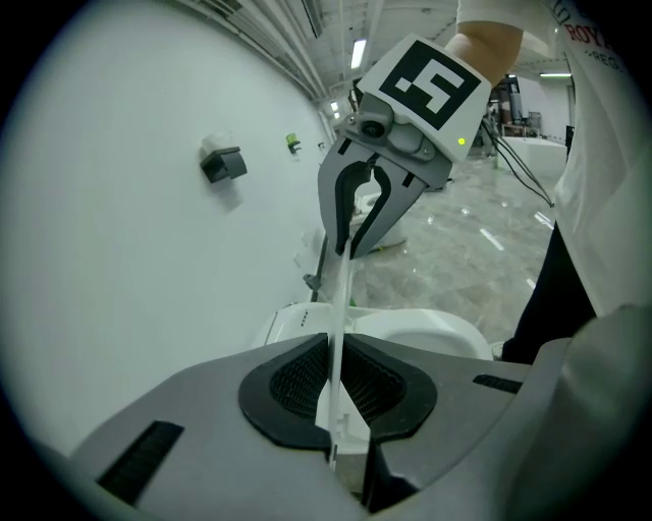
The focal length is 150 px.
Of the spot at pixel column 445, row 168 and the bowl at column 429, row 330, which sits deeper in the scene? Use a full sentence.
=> Of the spot at pixel column 445, row 168 and the bowl at column 429, row 330, the one with the larger depth is the bowl at column 429, row 330.
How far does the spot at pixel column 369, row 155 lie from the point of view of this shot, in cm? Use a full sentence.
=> The distance between the camera and the spot at pixel column 369, row 155 comes out to 12.3 cm.
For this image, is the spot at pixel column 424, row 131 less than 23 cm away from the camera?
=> Yes.
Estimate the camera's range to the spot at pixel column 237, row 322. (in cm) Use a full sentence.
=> The spot at pixel column 237, row 322 has a depth from the camera of 53.8 cm.
